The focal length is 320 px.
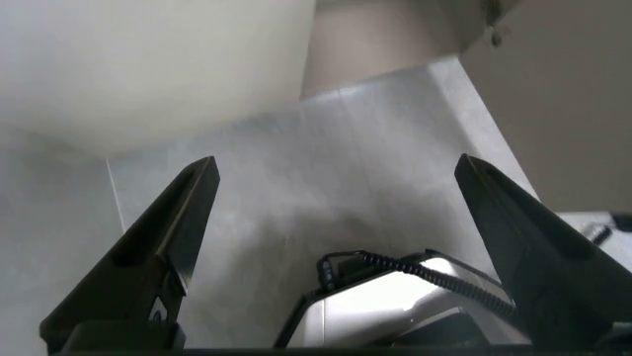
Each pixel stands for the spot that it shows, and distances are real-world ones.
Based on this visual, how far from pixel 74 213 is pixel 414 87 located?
77.6 centimetres

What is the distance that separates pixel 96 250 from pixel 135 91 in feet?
1.132

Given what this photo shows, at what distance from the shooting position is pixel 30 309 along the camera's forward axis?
397 millimetres

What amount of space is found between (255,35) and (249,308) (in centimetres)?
58.1

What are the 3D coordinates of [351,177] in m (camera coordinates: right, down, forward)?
(0.090, -0.013, 0.762)

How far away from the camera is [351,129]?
77.0cm

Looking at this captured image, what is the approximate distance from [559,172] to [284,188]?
1.817ft

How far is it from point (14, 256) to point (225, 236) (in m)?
0.371

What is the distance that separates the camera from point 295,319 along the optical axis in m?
0.517

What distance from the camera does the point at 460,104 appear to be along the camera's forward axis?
2.686ft

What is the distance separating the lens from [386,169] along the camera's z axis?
77.4 cm

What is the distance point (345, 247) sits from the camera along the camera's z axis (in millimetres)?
748

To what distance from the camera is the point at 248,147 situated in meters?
0.735

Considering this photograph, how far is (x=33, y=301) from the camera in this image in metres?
0.405

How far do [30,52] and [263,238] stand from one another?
53.3cm

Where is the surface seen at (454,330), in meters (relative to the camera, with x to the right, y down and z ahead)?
(0.231, 0.242, 0.512)

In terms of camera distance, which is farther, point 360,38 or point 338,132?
point 338,132

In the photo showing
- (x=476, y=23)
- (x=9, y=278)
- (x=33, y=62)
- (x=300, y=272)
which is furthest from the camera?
(x=300, y=272)

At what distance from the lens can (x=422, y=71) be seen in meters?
0.809

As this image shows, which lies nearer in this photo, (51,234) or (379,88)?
(51,234)

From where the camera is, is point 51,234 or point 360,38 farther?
point 360,38

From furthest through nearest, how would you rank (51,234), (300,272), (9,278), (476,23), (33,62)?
(300,272) > (476,23) > (51,234) > (9,278) > (33,62)

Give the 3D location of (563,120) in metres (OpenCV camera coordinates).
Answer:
(0.431, -0.108, 0.535)
